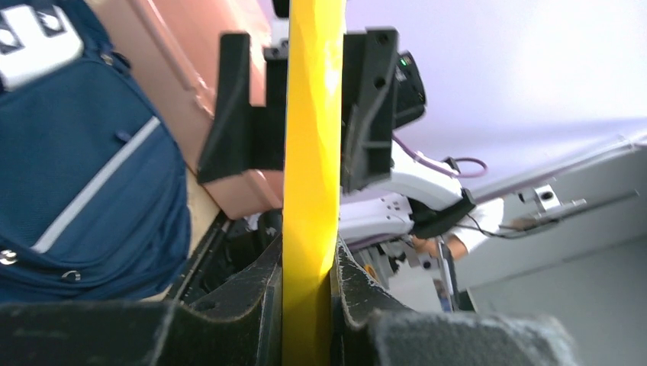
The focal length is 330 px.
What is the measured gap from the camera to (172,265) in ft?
1.327

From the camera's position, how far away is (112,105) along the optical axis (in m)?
0.395

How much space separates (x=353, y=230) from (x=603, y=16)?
0.674 metres

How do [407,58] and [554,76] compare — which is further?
[554,76]

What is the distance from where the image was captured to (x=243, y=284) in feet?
0.285

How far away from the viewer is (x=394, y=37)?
218 mm

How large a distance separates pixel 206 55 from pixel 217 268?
0.340 meters

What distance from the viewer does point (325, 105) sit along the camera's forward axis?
0.345 feet

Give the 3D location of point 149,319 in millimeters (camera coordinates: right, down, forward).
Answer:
(-17, 13, 32)

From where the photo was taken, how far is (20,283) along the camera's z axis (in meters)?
0.262

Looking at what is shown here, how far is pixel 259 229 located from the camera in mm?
559

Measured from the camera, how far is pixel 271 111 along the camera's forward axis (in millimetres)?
251

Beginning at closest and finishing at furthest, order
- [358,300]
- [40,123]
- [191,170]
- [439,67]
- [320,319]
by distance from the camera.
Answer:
[358,300] < [320,319] < [40,123] < [191,170] < [439,67]

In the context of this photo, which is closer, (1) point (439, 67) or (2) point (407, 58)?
(2) point (407, 58)

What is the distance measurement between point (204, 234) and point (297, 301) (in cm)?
51.4

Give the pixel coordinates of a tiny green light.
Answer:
(402, 61)

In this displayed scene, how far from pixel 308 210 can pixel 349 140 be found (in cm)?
9.9

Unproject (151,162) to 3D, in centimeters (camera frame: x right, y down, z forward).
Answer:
(-22.6, -2.8, 42.1)
